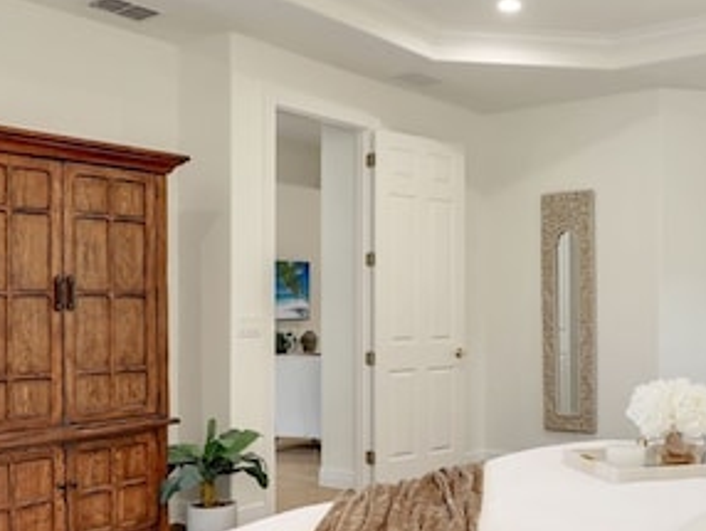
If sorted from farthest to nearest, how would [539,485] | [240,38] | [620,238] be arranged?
[620,238], [240,38], [539,485]

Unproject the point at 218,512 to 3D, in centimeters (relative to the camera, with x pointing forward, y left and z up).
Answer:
(462, 63, -121)

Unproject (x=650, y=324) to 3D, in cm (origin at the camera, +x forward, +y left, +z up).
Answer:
(576, -197, -40)

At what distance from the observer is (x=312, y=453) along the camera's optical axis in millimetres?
7535

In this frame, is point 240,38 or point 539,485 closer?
point 539,485

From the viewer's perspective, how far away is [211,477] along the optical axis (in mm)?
4628

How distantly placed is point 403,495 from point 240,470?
7.96 feet

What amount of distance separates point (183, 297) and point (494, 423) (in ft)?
8.52

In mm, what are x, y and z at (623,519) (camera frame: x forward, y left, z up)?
(2103, -651, -615)

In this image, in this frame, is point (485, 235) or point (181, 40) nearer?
point (181, 40)

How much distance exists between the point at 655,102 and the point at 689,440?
3.61 metres

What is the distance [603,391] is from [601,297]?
64 cm

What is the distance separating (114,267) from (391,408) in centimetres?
205

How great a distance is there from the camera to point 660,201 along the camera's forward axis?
5.75 metres

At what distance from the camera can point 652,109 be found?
5775 mm

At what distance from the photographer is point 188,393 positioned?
204 inches

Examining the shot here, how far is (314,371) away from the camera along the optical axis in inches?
293

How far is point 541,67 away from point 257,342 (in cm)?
235

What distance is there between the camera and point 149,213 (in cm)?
452

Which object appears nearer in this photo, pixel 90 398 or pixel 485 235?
pixel 90 398

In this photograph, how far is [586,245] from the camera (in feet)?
20.0

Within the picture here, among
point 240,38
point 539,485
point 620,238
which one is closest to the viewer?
point 539,485

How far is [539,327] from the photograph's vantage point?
6344 millimetres
